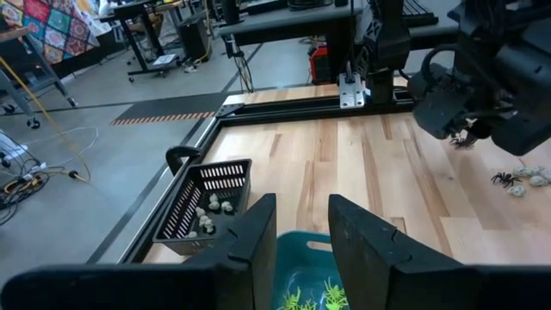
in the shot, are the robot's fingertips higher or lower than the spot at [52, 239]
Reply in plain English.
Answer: In the shot, the robot's fingertips appear higher than the spot at [52, 239].
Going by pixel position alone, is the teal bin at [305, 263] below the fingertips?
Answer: Yes.
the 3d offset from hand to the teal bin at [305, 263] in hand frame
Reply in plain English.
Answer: Approximately 0.021 metres to the right, 0.174 metres down and 0.169 metres forward.
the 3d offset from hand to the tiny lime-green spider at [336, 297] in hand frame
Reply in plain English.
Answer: Approximately 0.051 metres to the right, 0.185 metres down and 0.130 metres forward.
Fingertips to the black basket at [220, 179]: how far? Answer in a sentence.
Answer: The gap is 0.378 metres.
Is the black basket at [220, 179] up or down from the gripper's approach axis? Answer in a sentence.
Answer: For pointing at the black basket at [220, 179], the required vertical shift in the gripper's own frame is down.
